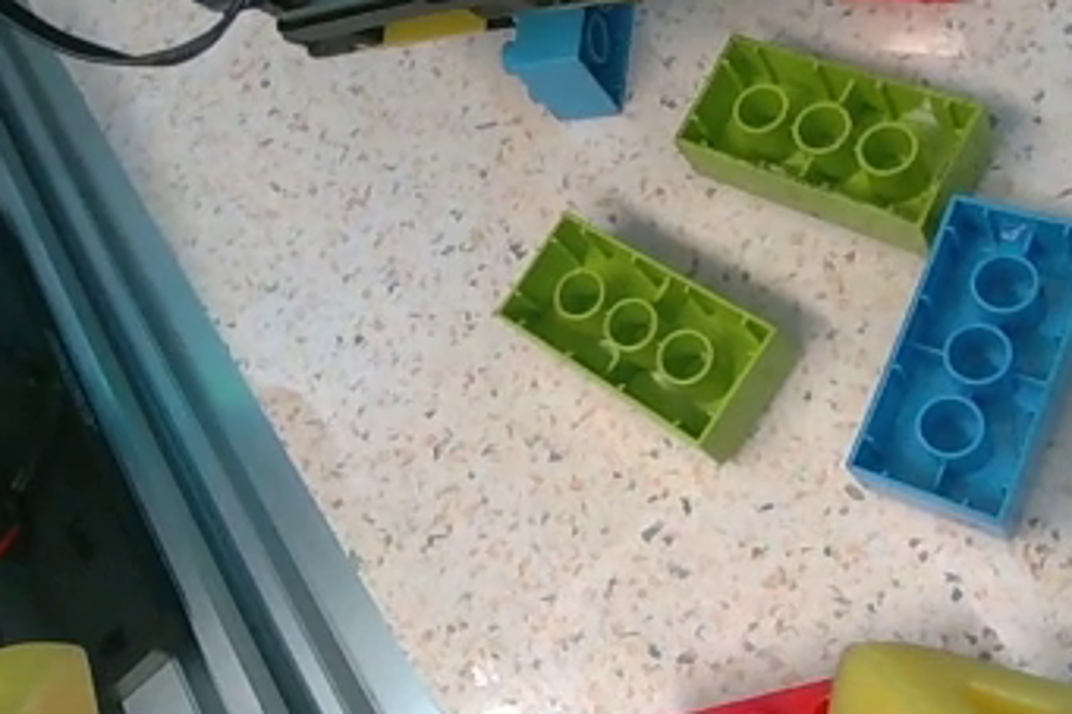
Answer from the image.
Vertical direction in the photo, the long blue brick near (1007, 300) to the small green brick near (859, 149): up.
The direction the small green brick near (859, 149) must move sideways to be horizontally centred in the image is left.
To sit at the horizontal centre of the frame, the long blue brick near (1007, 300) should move left.
